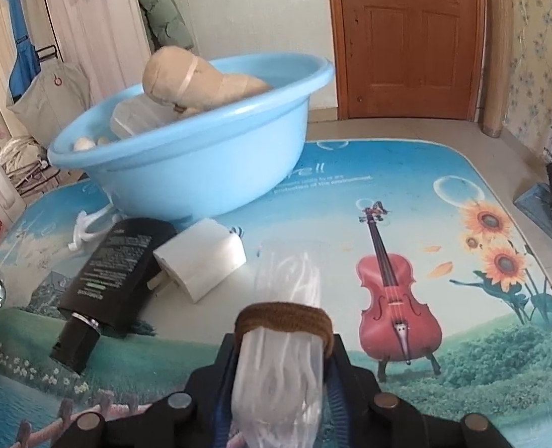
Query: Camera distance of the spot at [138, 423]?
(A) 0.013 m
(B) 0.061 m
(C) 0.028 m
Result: B
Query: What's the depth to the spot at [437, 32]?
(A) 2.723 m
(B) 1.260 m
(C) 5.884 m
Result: B
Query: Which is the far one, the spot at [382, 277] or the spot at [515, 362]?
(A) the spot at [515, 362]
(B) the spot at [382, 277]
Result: B
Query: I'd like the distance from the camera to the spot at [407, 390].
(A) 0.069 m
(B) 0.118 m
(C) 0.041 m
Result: B
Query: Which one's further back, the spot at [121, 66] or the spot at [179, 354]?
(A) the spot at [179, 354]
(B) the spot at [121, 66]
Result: B
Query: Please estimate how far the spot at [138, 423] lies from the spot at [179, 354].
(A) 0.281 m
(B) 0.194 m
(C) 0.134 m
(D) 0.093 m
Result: D
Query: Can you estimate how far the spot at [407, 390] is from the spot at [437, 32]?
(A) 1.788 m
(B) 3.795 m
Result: A
